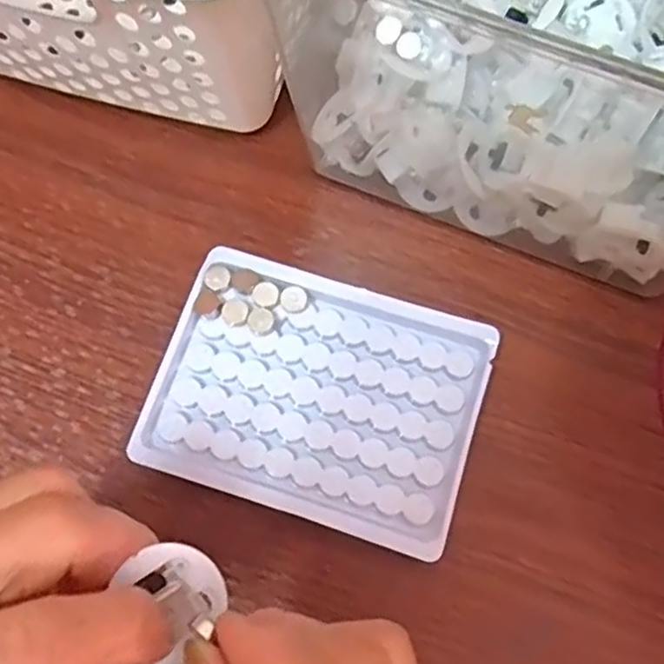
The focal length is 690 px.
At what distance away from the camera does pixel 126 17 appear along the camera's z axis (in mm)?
257

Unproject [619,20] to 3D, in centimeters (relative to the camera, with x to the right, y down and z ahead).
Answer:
(12.6, -13.6, 30.1)

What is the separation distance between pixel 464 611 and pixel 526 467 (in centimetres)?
6.4

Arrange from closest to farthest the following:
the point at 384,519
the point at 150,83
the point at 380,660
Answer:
the point at 380,660 → the point at 384,519 → the point at 150,83

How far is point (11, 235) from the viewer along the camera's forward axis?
1.067 feet

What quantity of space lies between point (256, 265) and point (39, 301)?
104 millimetres

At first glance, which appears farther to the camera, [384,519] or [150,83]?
[150,83]

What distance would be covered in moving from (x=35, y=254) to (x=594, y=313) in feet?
0.852

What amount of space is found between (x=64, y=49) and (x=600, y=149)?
222 mm

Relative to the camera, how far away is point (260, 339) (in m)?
0.291

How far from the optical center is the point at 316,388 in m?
0.286

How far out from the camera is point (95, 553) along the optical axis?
18.1 cm

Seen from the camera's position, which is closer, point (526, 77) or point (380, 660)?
point (380, 660)

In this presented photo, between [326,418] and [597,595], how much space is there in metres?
0.130

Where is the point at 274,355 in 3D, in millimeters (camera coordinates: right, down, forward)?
(-24, 10, 290)

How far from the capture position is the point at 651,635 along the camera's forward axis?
0.273 meters

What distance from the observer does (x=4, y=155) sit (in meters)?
0.334

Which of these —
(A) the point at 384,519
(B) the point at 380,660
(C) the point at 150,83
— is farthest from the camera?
(C) the point at 150,83

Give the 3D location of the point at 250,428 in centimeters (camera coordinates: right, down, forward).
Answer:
(-3.3, 4.0, 28.1)

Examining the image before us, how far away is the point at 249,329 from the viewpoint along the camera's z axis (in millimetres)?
291

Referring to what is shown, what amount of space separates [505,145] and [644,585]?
0.186 meters

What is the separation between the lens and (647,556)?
280 millimetres

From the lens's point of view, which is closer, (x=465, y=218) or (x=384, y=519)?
(x=384, y=519)
